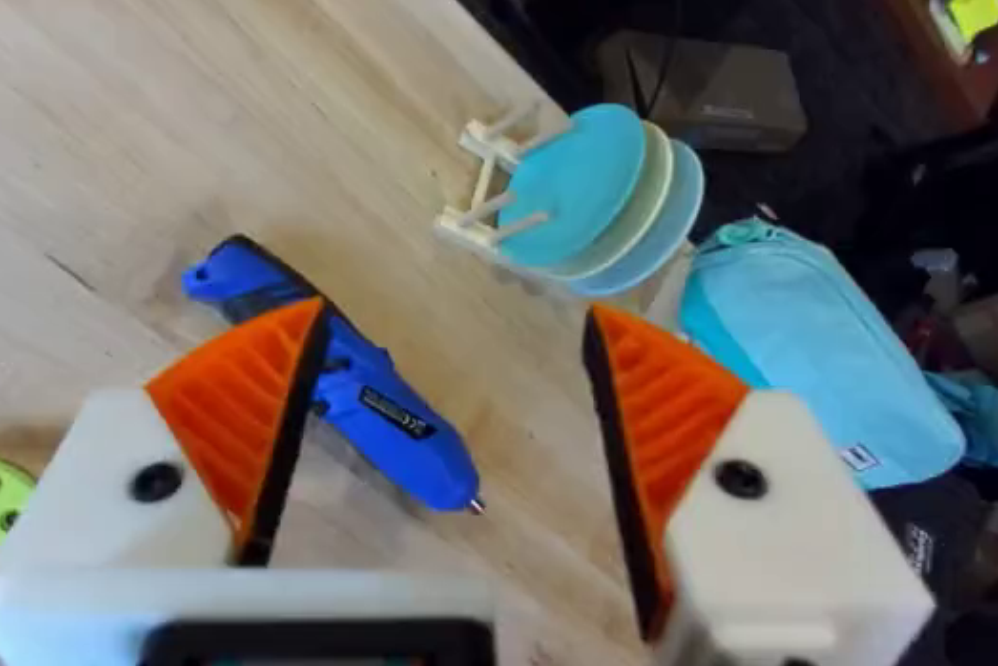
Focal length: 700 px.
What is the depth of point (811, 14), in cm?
232.4
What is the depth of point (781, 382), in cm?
47.2
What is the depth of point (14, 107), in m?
0.36
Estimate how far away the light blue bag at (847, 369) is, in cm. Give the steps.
True span ~ 22.4 cm
Endpoints: (703, 247), (955, 460)
Span in pixels = sqrt((955 - 703)**2 + (460 - 247)**2) = 330 px
Depth = focal length * true span / span in pixels = 700 * 22.4 / 330 = 47.5 cm
